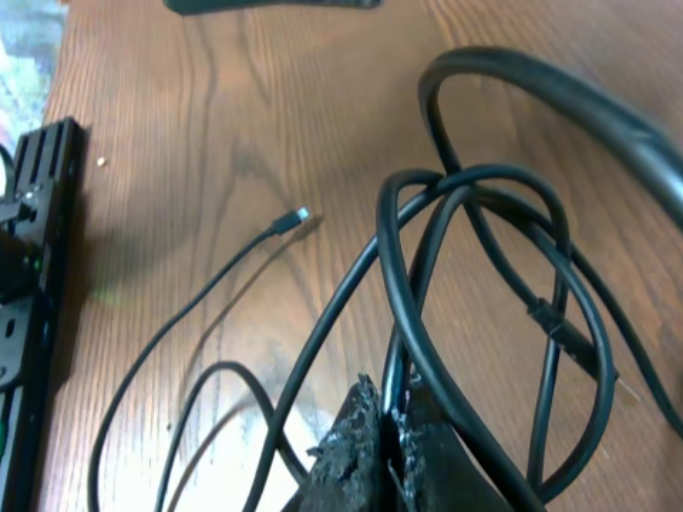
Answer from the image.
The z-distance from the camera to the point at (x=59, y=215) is 42.6 cm.
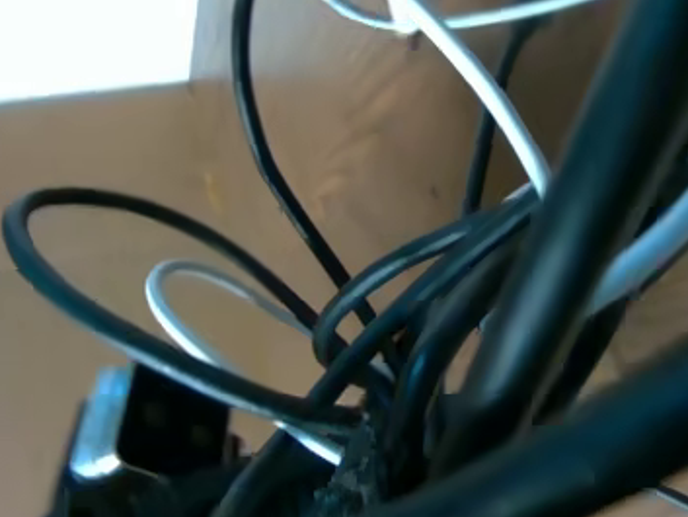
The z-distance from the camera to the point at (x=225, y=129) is 77.6 cm.
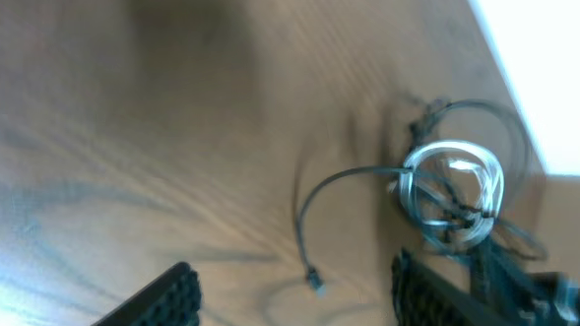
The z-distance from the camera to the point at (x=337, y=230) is 35.8 cm.
